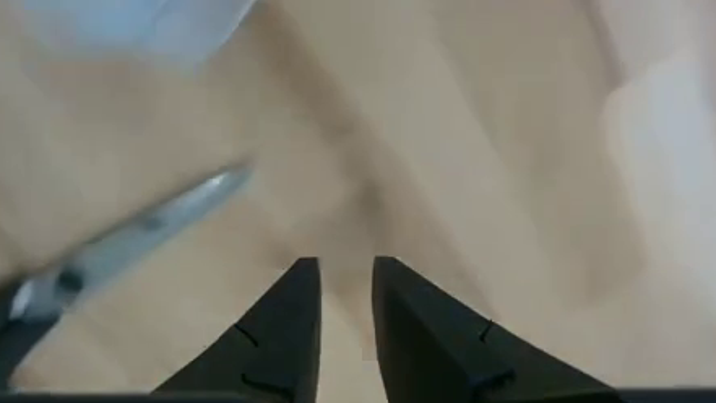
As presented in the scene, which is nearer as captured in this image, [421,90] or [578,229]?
[421,90]

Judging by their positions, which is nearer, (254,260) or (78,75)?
(78,75)

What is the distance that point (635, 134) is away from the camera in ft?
0.751

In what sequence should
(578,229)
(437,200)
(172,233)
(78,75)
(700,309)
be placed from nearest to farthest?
(78,75) → (172,233) → (437,200) → (578,229) → (700,309)

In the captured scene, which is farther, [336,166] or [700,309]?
[700,309]

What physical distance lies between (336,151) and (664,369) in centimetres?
22.6

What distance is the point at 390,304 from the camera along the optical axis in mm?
93

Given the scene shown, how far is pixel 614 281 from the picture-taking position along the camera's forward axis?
26.2 cm

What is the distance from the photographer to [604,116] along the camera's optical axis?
0.726ft

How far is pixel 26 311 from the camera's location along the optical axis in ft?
0.633

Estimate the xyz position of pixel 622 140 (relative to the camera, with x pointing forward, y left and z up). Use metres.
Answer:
(0.228, -0.109, 0.025)

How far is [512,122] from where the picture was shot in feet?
0.696

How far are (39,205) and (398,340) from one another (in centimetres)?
15.2

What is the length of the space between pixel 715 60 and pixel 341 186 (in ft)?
0.517

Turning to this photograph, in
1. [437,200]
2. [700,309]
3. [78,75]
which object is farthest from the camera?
[700,309]

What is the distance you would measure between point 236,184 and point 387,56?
0.072m

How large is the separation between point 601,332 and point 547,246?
6.6 cm

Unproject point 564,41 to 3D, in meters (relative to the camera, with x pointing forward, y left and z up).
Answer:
(0.203, -0.076, 0.059)

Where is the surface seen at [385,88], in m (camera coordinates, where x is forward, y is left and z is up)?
(0.194, -0.010, 0.041)

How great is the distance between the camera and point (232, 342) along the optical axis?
68mm

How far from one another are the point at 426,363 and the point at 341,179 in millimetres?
132

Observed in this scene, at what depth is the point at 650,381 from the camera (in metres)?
0.300

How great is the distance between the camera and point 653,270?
265 mm
